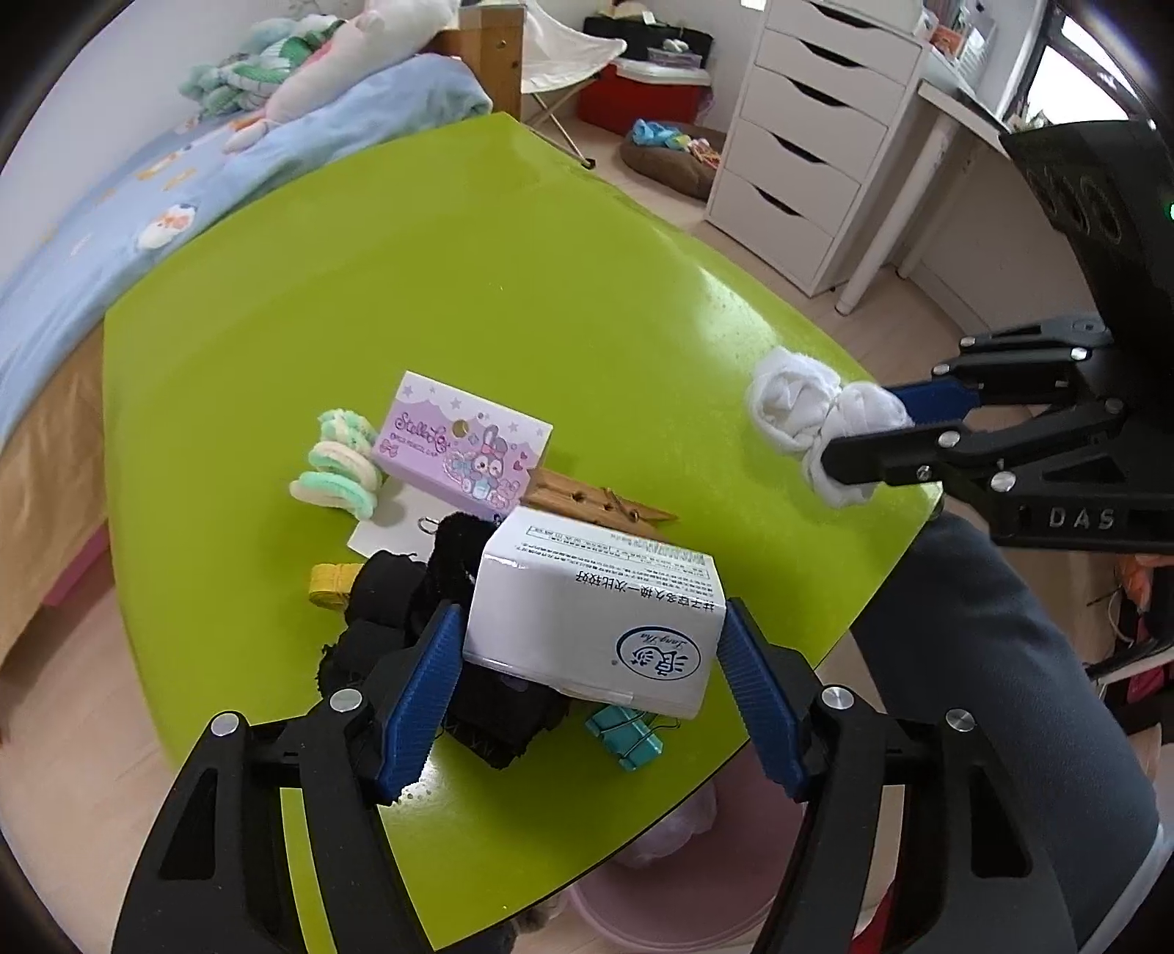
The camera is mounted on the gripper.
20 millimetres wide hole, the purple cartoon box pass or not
no
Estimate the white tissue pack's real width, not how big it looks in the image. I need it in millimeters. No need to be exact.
63 millimetres
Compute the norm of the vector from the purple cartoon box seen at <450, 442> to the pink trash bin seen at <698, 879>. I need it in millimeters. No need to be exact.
470 millimetres
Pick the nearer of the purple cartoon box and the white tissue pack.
the white tissue pack
